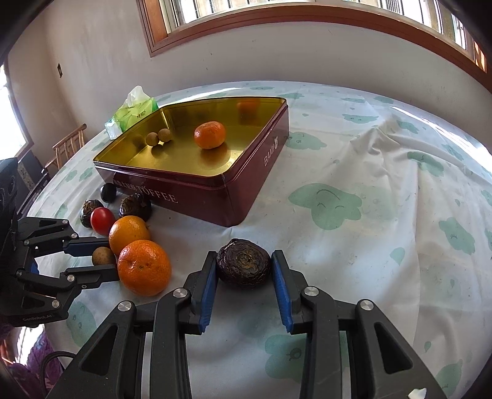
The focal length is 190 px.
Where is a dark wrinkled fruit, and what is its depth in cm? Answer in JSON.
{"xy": [243, 263], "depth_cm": 10.7}
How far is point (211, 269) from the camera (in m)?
0.099
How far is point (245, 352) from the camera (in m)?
0.090
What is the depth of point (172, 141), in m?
0.287
